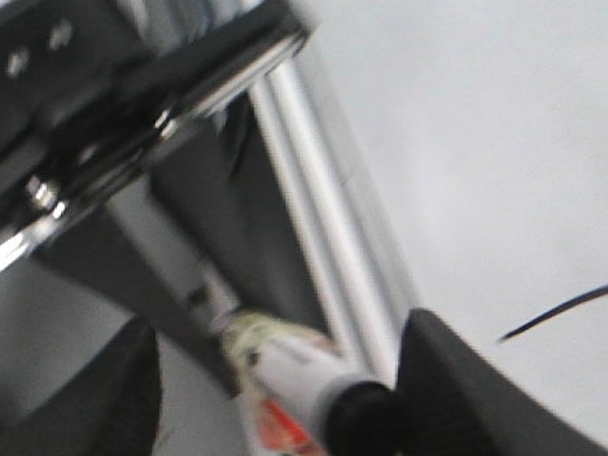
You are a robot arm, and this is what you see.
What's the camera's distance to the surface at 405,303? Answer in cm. 32.7 centimetres from the camera.
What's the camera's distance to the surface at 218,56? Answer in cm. 19.6 centimetres from the camera.
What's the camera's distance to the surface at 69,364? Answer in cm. 109.5 centimetres from the camera.
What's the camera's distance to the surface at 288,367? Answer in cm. 13.4 centimetres from the camera.
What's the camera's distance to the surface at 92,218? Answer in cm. 17.5 centimetres from the camera.
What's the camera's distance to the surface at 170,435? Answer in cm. 108.0 centimetres from the camera.
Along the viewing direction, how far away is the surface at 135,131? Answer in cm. Roughly 18.3 centimetres.
